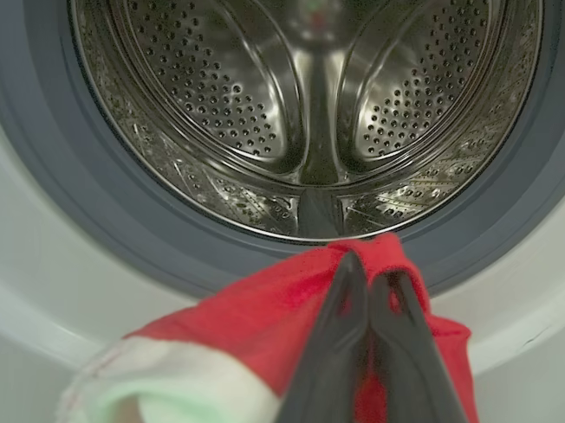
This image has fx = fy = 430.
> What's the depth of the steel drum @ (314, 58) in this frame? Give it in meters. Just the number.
0.469
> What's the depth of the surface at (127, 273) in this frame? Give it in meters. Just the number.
0.265
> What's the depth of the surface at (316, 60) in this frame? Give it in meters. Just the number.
0.469
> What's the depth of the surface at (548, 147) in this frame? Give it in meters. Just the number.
0.212
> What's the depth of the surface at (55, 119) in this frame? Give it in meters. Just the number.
0.213
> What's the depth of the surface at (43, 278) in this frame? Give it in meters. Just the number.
0.265
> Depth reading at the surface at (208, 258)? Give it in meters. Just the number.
0.275
